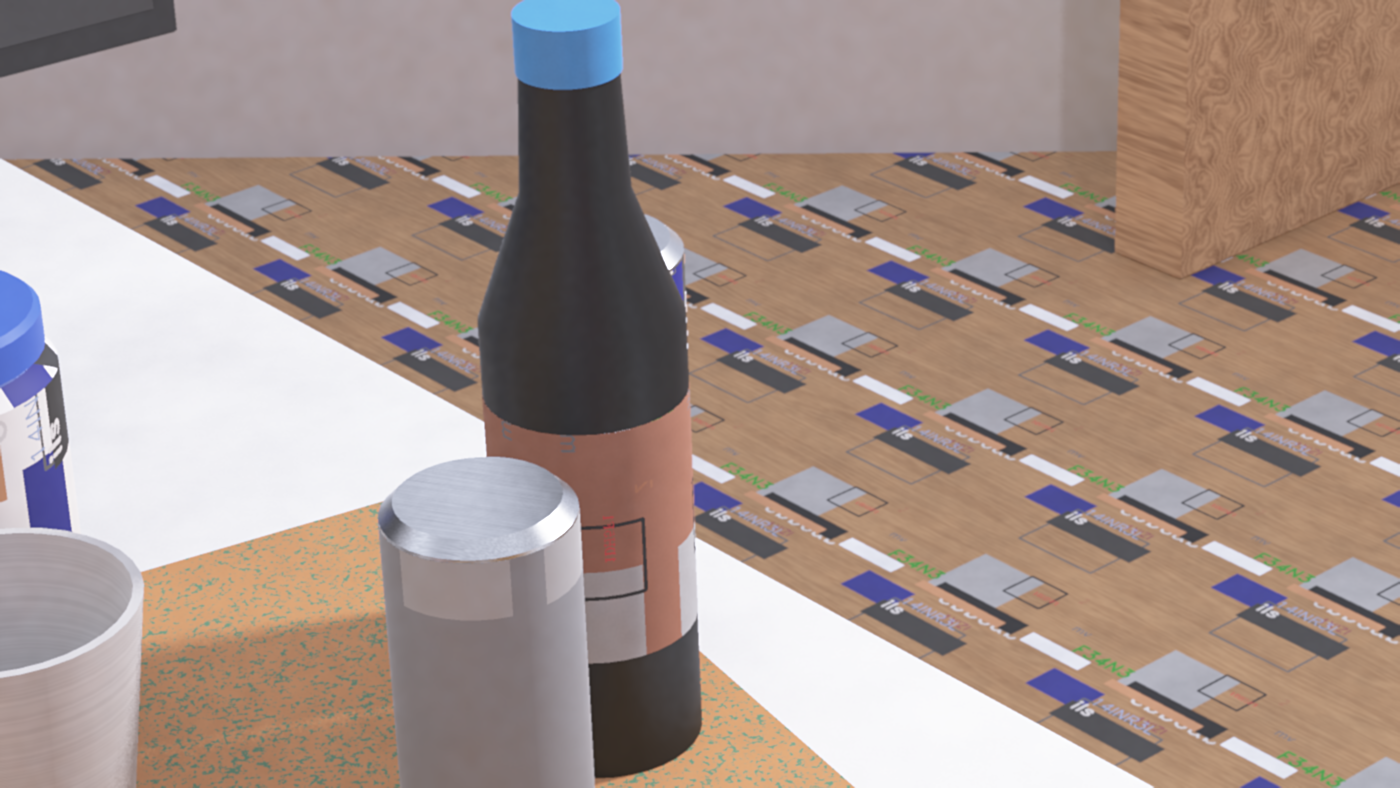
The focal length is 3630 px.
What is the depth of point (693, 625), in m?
1.076
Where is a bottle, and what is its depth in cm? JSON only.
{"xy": [599, 380], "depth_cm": 101.5}
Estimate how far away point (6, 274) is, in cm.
106.3
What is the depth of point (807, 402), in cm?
332.3
